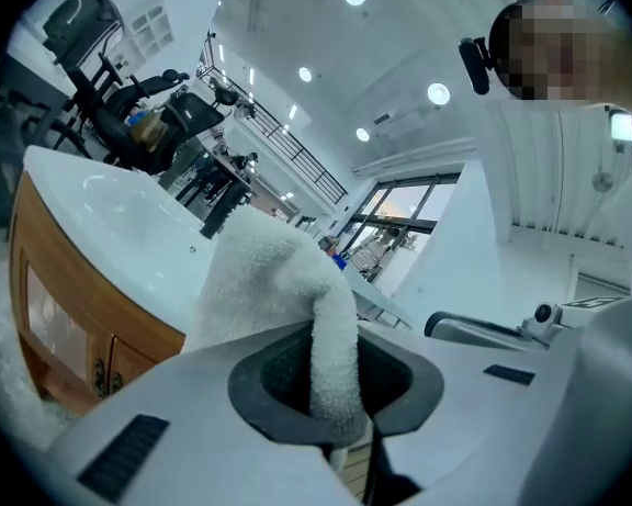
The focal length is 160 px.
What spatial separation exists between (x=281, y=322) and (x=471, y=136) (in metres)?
5.22

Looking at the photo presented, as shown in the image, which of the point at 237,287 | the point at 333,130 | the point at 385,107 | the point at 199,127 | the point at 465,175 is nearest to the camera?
the point at 237,287

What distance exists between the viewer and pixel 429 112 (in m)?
2.78

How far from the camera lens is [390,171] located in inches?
199.50

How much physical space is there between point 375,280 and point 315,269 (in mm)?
4046

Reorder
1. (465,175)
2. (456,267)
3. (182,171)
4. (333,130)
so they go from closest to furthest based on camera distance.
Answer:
(182,171)
(456,267)
(465,175)
(333,130)

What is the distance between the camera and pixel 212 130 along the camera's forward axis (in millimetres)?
1453

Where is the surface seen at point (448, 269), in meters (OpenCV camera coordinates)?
(2.196, 0.313, 2.277)

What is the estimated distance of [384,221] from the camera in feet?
14.97

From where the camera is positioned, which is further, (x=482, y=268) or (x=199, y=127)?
(x=482, y=268)

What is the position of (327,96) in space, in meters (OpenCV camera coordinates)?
(0.275, -5.073, 4.019)

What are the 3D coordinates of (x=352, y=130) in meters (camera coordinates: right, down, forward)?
(1.247, -4.367, 4.864)

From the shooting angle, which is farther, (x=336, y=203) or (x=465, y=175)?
(x=336, y=203)

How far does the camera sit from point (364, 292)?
1656 mm

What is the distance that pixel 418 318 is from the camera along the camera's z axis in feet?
7.50

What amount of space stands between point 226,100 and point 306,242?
178.2cm

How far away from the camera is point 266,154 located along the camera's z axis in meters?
5.38

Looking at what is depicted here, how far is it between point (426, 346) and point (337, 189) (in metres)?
6.96

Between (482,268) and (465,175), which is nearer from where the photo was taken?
(482,268)

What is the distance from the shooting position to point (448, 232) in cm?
257.8

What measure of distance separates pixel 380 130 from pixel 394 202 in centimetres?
245.8

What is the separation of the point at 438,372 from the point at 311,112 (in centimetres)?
724.8

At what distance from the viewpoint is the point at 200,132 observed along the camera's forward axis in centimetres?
94.2
